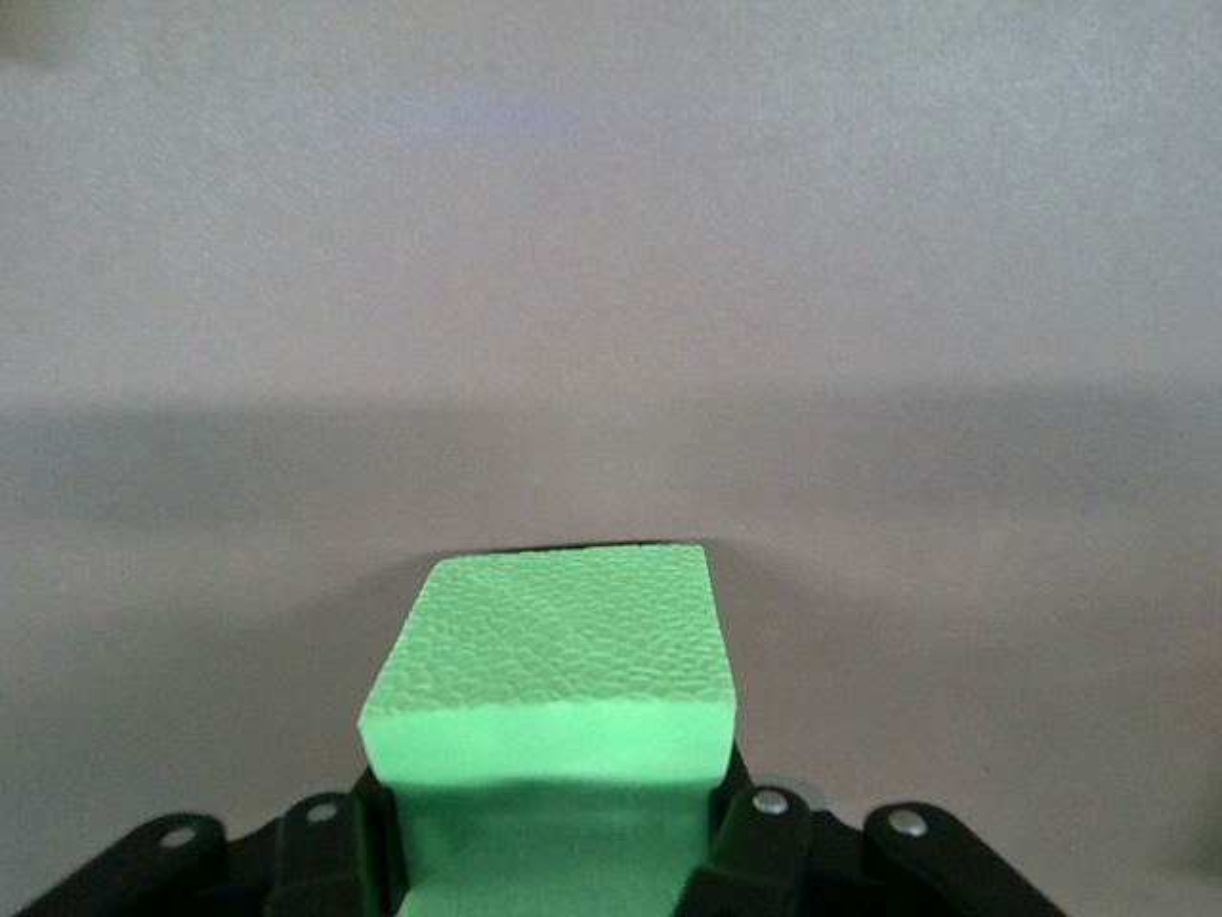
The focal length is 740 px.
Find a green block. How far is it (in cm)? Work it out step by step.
Location: (548, 711)
Opposite edges: (361, 730), (732, 730)
Span in pixels = 732 − 361 = 371 px
Physical span ≈ 5.6 cm
Depth = focal length × physical span ÷ span in pixels = 740 × 5.6 ÷ 371 = 11.2 cm
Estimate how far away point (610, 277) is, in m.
0.168
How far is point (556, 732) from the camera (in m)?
0.111
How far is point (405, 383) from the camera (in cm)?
17.3
